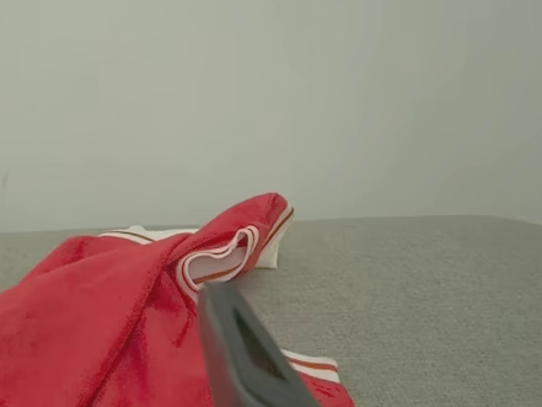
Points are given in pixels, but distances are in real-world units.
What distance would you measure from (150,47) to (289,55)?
5.36 inches

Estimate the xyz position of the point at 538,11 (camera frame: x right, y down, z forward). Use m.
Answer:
(0.241, -0.176, 0.673)

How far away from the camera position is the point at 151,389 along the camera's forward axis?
10.74 inches

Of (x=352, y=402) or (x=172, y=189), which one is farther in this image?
(x=172, y=189)

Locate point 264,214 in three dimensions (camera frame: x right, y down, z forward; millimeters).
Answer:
(-4, 7, 389)

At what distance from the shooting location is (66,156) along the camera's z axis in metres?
0.625

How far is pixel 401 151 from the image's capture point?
2.274ft

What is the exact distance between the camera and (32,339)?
0.267 metres

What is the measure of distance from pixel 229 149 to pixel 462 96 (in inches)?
9.17

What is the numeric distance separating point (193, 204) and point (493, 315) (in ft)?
1.143

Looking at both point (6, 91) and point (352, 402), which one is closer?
point (352, 402)

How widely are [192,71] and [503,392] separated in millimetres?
420

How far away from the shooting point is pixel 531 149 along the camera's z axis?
0.719 metres

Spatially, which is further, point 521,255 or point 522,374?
point 521,255

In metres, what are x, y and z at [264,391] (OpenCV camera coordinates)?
(-0.001, 0.027, 0.087)

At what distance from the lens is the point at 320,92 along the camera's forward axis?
0.657 m

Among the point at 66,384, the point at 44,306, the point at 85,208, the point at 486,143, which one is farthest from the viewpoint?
the point at 486,143

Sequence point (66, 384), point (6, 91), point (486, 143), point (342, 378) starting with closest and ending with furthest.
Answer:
point (66, 384), point (342, 378), point (6, 91), point (486, 143)

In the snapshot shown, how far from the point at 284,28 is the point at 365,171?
0.172m

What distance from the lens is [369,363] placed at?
1.103 feet

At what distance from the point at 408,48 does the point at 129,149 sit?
287 millimetres

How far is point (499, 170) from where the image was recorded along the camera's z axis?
72.0cm

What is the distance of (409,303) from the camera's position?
40.4 cm
